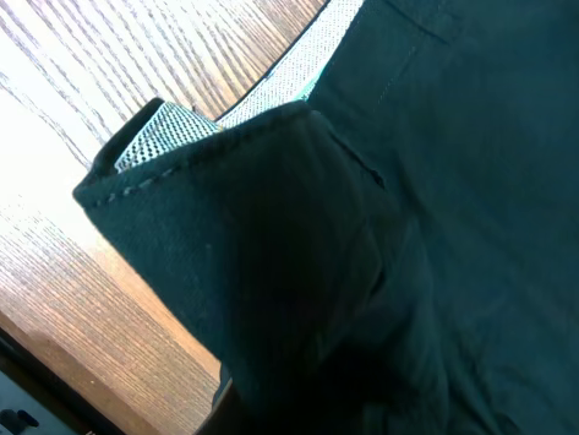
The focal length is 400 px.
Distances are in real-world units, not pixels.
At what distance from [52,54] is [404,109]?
198mm

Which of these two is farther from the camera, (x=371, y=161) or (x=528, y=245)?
(x=528, y=245)

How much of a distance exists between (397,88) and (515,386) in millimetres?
205

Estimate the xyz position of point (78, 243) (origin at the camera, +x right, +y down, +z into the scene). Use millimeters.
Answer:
(-132, 16, 244)

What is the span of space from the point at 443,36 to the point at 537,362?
21.5 centimetres

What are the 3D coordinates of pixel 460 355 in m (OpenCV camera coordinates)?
(0.107, 0.086, 0.248)

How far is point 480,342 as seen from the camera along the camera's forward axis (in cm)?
24.9

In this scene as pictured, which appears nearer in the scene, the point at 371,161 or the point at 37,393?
the point at 371,161

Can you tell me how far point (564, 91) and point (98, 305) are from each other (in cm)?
31.4

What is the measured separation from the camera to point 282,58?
216mm

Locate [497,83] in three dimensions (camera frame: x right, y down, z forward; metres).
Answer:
(0.119, -0.077, 0.229)

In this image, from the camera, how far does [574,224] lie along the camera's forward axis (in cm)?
25.3

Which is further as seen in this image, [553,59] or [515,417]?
[515,417]

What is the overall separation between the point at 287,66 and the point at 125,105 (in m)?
0.09

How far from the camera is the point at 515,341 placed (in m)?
0.26

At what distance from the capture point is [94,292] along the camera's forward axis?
254 mm

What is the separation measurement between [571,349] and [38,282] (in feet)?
1.16

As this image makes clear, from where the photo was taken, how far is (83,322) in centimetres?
26.0

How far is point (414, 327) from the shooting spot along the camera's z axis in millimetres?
231

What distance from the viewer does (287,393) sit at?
0.226ft

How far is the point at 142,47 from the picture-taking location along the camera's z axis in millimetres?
215
